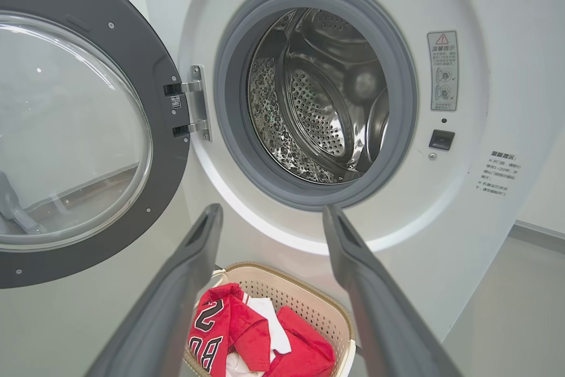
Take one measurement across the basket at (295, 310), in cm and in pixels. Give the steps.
True span ≈ 26.1 cm
Edges: (234, 264), (354, 355)
Apparent span = √((354 - 234)² + (355 - 264)²) = 151 px
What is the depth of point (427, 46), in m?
0.243
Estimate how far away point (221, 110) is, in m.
0.431
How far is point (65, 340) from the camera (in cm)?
56.0
